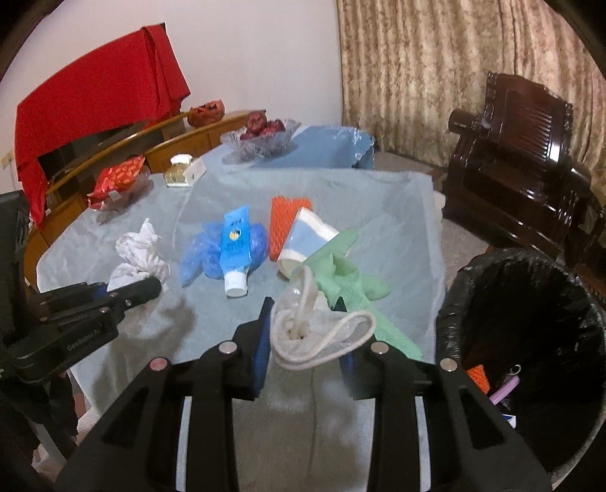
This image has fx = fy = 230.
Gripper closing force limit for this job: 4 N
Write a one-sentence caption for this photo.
Robot grippers work at a cluttered, cloth-covered table beside a lined bin.
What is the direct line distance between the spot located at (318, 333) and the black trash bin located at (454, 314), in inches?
7.0
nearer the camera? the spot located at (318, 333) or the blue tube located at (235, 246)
spot located at (318, 333)
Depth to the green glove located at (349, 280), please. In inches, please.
5.7
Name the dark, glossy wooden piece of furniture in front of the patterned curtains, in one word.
Chair
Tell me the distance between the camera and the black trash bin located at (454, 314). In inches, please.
7.4
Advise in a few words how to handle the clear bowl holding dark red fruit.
Keep it level and grip gently
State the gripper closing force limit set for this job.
4 N
